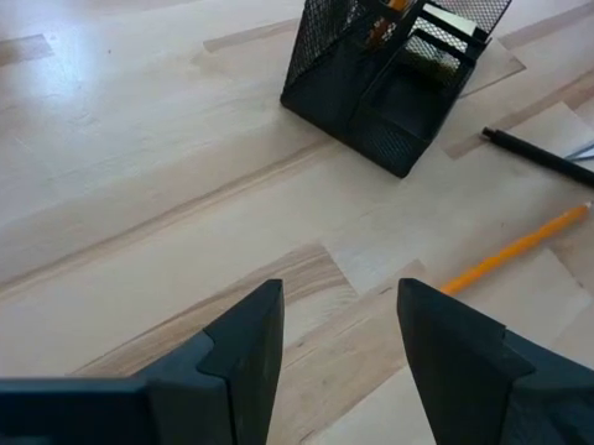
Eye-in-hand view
Prompt: What is the current distance between the fingertips and the organizer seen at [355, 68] in inches? Number only.
Response: 9.7

Prompt: How far does the hand need to go straight ahead to be even with the orange pencil seen at [576, 215] in inches? Number only.
Response: 7.3

Prompt: which way to nudge the arm for the orange pencil seen at [576, 215], left or right
Response: right

